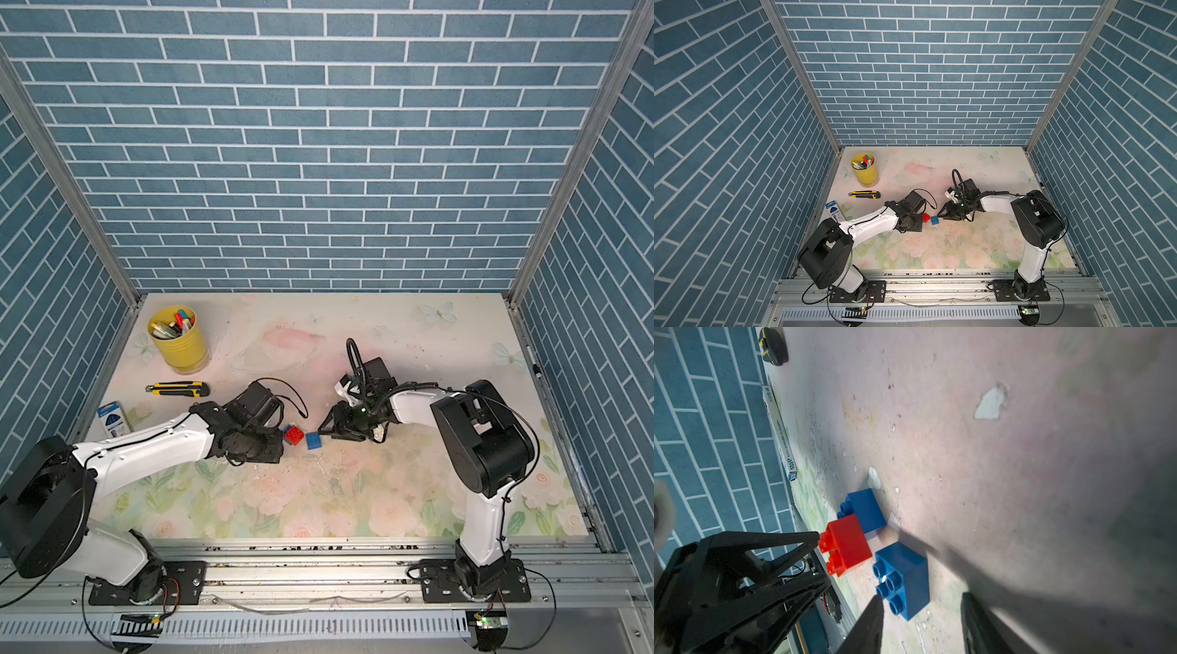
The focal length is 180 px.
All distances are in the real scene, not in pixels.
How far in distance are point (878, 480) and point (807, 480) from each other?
0.869ft

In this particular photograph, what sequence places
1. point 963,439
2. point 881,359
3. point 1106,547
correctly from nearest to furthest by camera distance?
point 1106,547 → point 963,439 → point 881,359

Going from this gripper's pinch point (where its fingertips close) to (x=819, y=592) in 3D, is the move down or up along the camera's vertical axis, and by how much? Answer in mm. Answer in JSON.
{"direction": "down", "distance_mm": 32}

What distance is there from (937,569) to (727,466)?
0.685 m

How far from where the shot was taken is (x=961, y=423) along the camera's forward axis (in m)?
0.075

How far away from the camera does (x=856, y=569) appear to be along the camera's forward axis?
0.732 ft

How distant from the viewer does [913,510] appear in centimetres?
11.1

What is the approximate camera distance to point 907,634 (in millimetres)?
156

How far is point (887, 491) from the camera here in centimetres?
13.0

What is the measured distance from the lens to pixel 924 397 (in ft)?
0.283

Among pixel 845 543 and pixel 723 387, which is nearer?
pixel 845 543

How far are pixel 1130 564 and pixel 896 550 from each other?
10.2 cm

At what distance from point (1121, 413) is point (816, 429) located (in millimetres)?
258

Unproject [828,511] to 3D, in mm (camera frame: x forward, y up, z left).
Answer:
(267, -24, 128)

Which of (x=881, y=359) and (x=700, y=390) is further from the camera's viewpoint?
(x=700, y=390)

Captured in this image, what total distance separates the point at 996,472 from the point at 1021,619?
0.055 m

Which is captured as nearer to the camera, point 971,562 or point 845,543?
point 971,562

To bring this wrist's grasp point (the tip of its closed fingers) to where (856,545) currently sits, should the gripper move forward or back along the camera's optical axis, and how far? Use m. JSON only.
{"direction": "forward", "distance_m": 0.027}

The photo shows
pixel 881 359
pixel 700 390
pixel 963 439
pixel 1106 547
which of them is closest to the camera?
pixel 1106 547

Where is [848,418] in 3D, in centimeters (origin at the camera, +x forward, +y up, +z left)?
(15.1, 5.8, 5.6)

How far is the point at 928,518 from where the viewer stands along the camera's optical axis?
0.102m

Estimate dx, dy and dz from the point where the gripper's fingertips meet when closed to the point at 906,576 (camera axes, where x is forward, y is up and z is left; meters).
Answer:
(0.005, 0.008, 0.006)

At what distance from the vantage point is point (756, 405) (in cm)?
50.2

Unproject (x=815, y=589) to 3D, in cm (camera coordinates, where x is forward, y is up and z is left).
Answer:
(15.6, -7.6, 8.6)

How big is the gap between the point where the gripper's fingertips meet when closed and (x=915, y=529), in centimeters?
3.5

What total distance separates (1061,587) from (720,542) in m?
0.229

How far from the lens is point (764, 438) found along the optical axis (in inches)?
21.30
